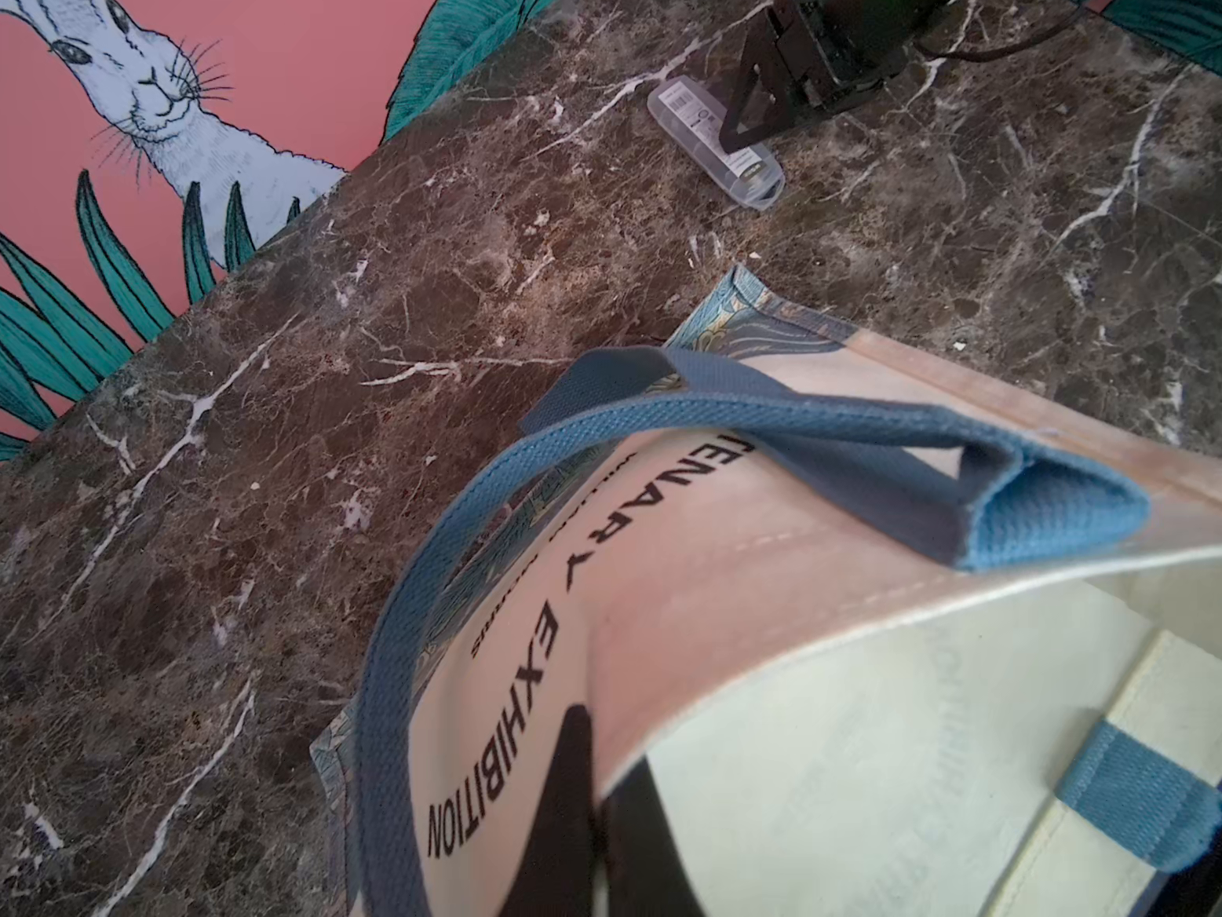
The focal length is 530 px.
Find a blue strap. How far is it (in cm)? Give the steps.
Pixel: (1147, 804)
Opposite edges: (1118, 843), (1172, 761)
Apparent size = sqrt((1172 - 1118)**2 + (843 - 761)**2) = 98 px
Physical size ~ 3.4 cm
Distance from the camera = focal length * physical size / apparent size = 530 * 3.4 / 98 = 18.4 cm
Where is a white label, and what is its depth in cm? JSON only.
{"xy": [676, 97], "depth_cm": 44.4}
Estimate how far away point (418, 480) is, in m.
0.392
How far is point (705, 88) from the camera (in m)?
0.457
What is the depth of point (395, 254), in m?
0.452
